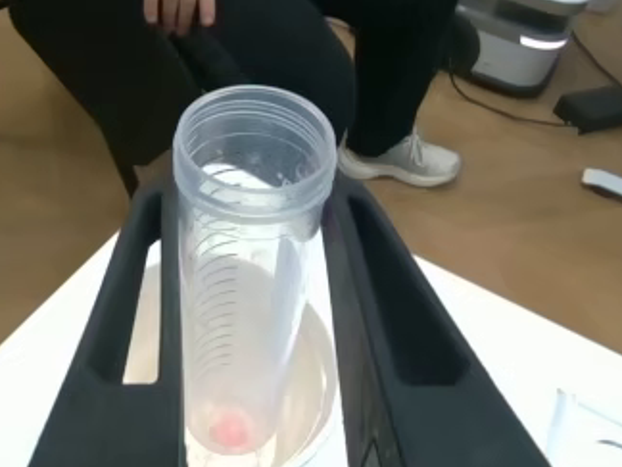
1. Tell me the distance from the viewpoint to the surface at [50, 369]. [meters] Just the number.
0.253
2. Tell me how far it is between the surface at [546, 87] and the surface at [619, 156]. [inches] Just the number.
11.5
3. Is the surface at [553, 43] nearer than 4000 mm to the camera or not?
yep
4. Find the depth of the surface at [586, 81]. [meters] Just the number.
1.943
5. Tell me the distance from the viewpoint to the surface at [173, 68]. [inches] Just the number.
29.9
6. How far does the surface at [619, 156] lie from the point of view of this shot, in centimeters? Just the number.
172.0
